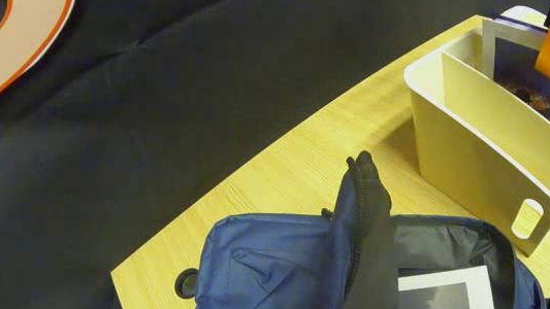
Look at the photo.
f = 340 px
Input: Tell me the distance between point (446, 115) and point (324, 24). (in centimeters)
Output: 27.8
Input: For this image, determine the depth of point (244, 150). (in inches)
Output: 23.0
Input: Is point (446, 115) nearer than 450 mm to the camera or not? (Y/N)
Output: Y
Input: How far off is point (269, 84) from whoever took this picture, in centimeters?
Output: 51.9
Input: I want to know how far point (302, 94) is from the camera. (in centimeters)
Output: 57.7
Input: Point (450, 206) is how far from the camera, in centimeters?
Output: 41.5
